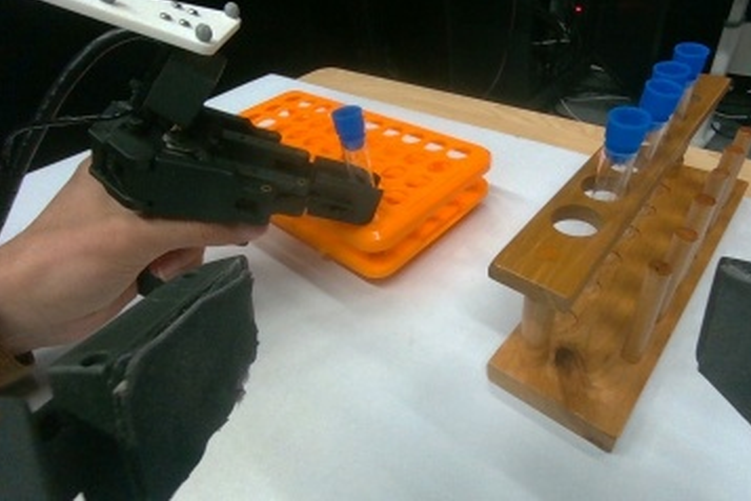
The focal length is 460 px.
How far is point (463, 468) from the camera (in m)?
0.207
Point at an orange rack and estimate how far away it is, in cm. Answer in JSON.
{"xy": [430, 167], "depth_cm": 32.3}
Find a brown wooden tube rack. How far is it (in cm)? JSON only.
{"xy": [573, 363], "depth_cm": 22.7}
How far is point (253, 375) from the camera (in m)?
0.256
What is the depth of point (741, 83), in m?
1.782
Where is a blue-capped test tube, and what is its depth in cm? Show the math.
Pixel: (627, 121)
Opposite edges: (610, 200), (632, 107)
Apparent size = sqrt((632 - 610)^2 + (200 - 107)^2) = 96 px
True size ≈ 4.1 cm
Distance from the camera = focal length * true size / apparent size = 460 * 4.1 / 96 = 19.6 cm
